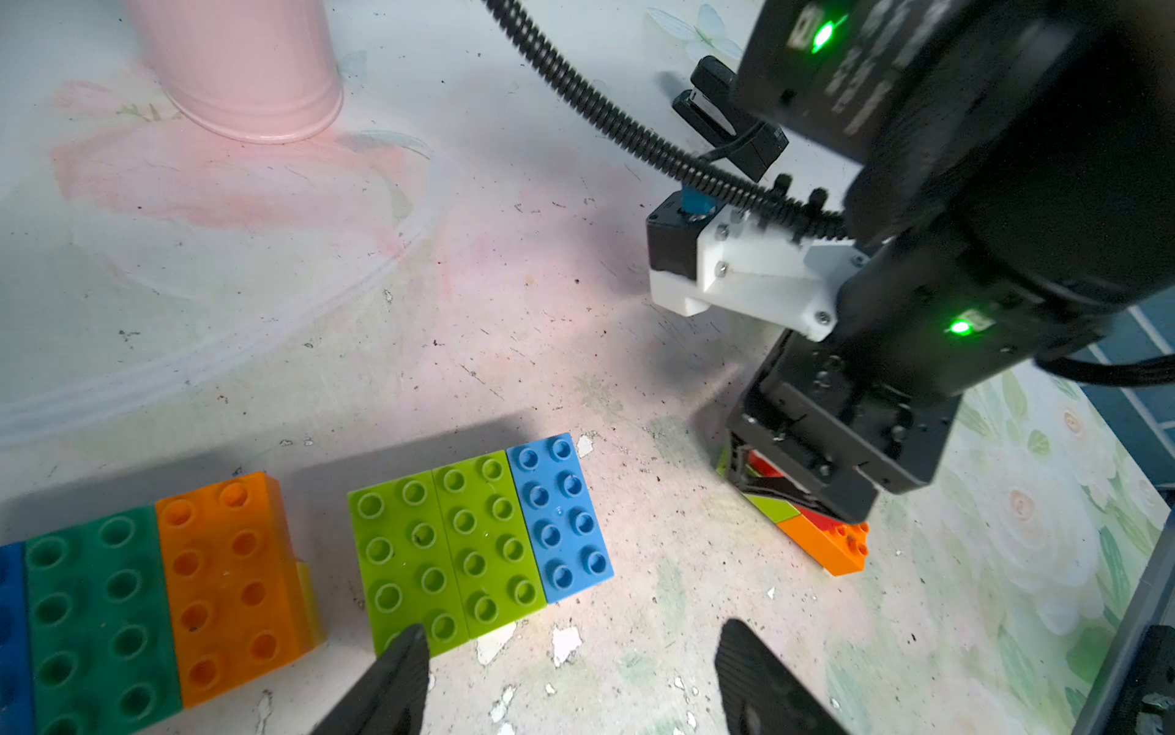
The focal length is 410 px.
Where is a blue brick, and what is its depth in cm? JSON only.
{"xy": [573, 560], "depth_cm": 17.6}
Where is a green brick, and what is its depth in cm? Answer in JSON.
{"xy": [406, 568], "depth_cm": 15.6}
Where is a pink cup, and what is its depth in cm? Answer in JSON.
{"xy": [242, 57], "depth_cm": 20.3}
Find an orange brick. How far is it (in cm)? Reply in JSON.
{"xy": [242, 626], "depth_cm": 13.6}
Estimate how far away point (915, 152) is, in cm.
9.4
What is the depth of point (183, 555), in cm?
13.7
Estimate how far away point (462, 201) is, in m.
0.27
